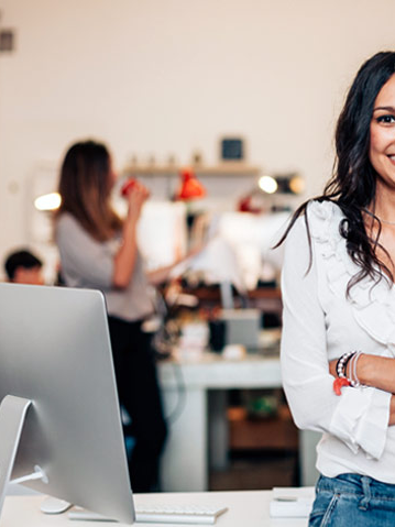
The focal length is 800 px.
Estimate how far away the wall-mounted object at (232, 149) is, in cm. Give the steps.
Edge pixels: (232, 136), (232, 161)
True span ≈ 21.5 cm
Span in the image = 161 - 136 = 25 px
Depth = focal length * true span / span in the image = 800 * 21.5 / 25 = 688.0 cm
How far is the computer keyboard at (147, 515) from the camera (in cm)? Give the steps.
Edge pixels: (67, 515), (222, 515)
True span ≈ 29.9 cm
Span in the image = 222 - 67 = 155 px
Depth = focal length * true span / span in the image = 800 * 29.9 / 155 = 154.3 cm
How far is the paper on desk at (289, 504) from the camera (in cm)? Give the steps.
Edge pixels: (269, 502), (313, 502)
True span ≈ 8.6 cm
Span in the image = 313 - 269 = 44 px
Depth = focal length * true span / span in the image = 800 * 8.6 / 44 = 156.4 cm
